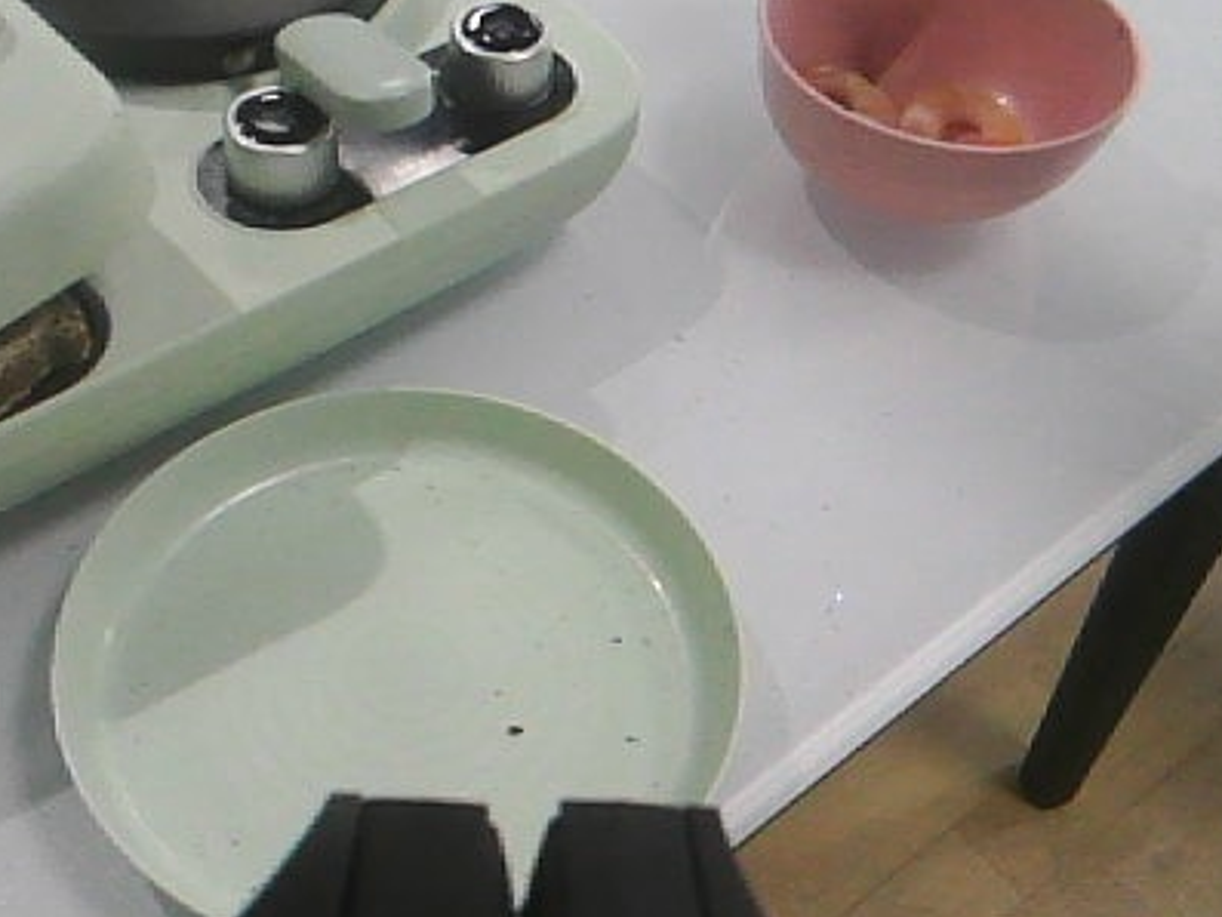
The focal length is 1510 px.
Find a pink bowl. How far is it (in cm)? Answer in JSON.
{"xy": [909, 4], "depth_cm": 58.3}
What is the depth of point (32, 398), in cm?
40.4
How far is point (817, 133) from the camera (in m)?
0.515
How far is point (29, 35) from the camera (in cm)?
38.1
